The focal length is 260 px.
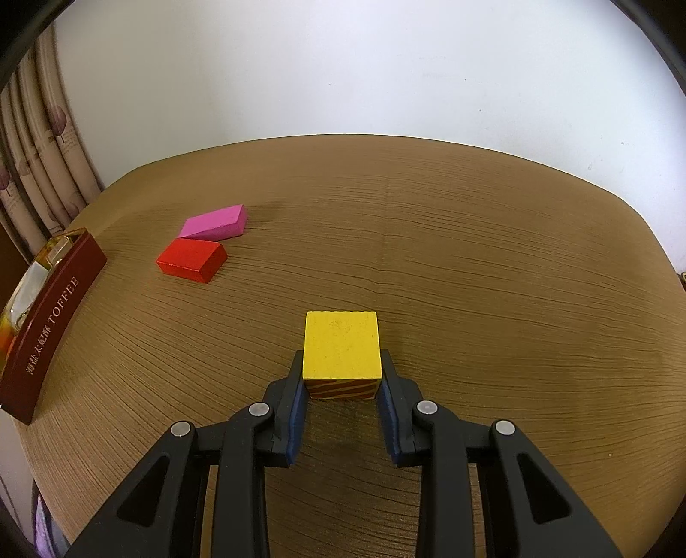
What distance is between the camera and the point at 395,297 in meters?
0.180

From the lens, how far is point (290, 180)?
27.0 centimetres

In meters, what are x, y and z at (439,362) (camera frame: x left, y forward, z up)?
(-0.059, 0.147, -0.041)

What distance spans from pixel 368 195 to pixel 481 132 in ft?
0.880

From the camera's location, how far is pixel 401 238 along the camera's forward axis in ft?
0.699

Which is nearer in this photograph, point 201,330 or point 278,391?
point 278,391

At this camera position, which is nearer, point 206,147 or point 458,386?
point 458,386

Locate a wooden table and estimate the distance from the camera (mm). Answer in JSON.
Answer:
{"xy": [471, 257], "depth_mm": 199}

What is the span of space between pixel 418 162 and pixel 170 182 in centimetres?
39.1

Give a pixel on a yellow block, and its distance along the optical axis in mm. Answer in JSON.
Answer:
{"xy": [341, 345], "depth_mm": 106}

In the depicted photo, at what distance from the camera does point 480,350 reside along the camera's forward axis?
0.148 meters

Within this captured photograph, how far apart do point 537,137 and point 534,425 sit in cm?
42.6

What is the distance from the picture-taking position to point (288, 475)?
0.360ft

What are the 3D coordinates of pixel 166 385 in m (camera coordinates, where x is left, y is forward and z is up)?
(0.118, 0.141, -0.062)

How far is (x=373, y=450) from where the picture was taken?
11.5 cm

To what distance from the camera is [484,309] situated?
6.56 inches

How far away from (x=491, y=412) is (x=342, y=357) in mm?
97

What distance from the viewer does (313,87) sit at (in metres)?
0.335

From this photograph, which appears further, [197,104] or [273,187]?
[197,104]
